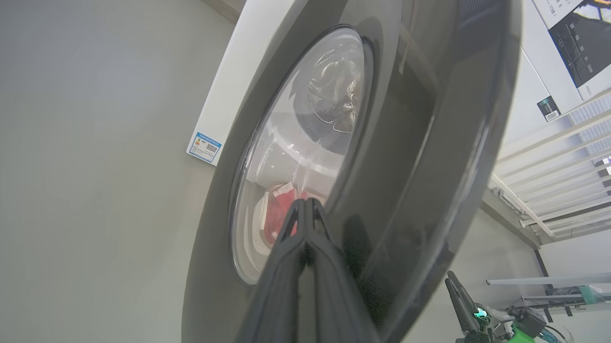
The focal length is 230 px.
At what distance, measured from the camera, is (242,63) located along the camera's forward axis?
18.04 inches
